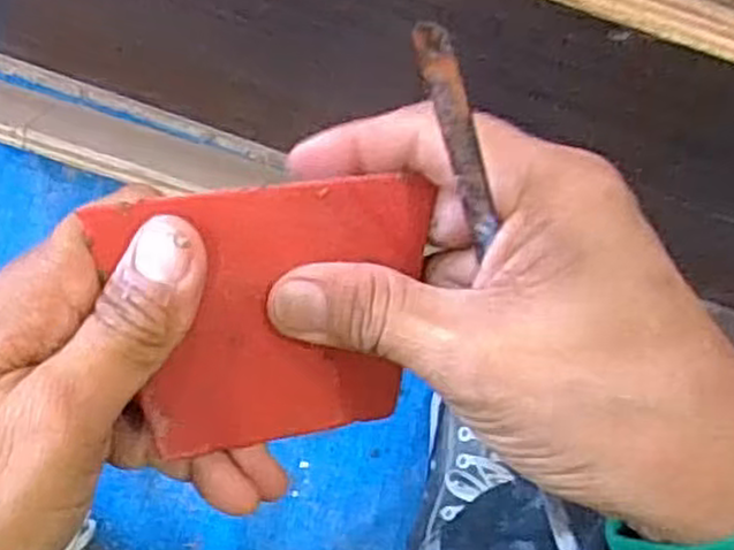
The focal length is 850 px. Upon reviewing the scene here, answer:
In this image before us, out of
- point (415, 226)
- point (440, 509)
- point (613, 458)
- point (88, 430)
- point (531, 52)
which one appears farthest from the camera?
point (440, 509)

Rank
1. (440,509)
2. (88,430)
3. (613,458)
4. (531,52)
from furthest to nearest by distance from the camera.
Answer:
1. (440,509)
2. (531,52)
3. (613,458)
4. (88,430)

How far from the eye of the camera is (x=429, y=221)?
0.280m

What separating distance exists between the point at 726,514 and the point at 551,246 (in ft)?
0.259

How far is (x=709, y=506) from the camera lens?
0.727ft

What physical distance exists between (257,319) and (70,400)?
7.3 centimetres

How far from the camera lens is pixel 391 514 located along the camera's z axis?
0.659 m

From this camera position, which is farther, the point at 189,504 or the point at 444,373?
the point at 189,504

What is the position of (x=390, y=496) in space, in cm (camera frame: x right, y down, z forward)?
(1.6, 17.4, 66.0)

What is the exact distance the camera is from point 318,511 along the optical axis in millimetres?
649

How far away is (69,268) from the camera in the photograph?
22.3cm

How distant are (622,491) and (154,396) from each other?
0.430 feet

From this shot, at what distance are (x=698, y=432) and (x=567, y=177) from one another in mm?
73

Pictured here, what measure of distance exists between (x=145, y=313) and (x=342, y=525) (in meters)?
0.474

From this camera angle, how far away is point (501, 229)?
243mm

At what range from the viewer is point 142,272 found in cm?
22.4

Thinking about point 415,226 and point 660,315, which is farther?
point 415,226

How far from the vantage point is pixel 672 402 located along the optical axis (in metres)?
0.221

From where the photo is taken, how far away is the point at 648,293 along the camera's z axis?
0.754ft

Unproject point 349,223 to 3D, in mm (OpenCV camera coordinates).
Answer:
(-6, -15, 267)

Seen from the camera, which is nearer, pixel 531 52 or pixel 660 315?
pixel 660 315

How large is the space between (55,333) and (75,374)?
17 mm

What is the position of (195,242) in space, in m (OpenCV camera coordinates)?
(-0.045, -0.008, 0.220)
